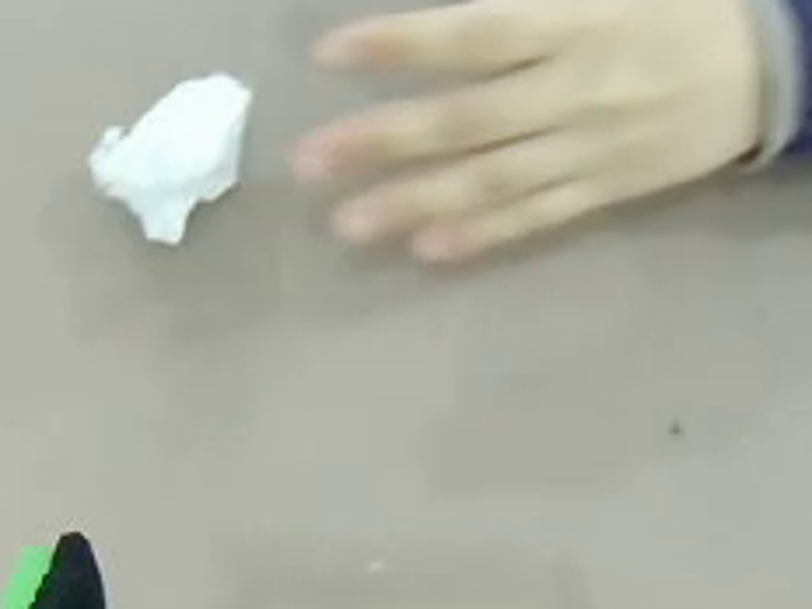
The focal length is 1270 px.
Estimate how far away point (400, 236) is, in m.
0.437
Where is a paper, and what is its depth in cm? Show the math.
Position in the image: (176, 162)
Opposite edges: (123, 205), (242, 86)
Span in the image = √((242 − 123)² + (205 − 86)²) = 168 px
Physical span ≈ 5.7 cm
Depth = focal length × physical span ÷ span in the image = 1270 × 5.7 ÷ 168 = 43.1 cm
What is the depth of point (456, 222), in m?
0.397
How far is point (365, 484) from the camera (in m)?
0.408
